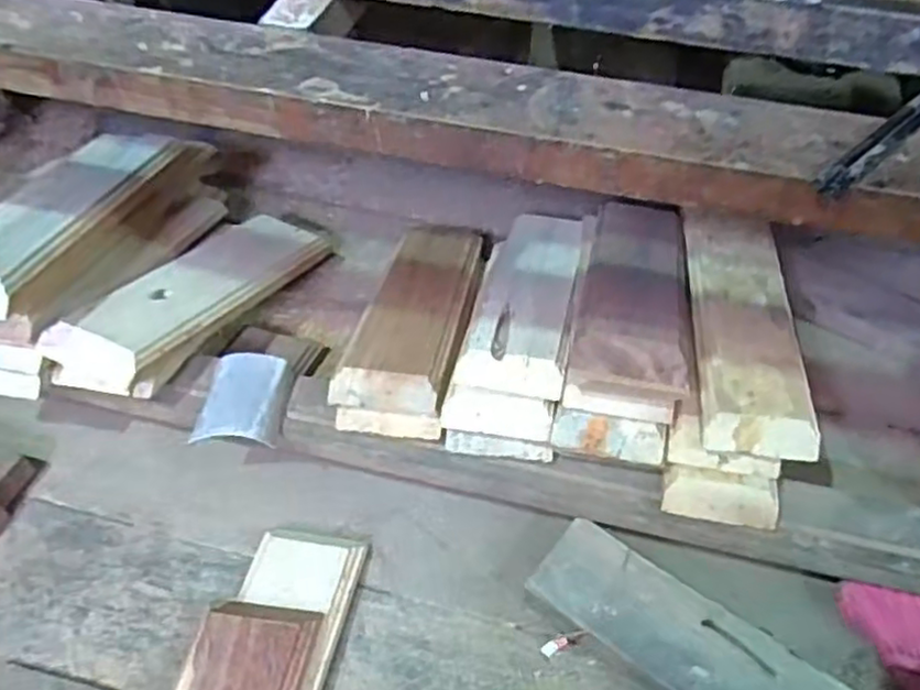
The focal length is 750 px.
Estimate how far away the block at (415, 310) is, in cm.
86.8
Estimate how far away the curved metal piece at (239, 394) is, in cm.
77.0
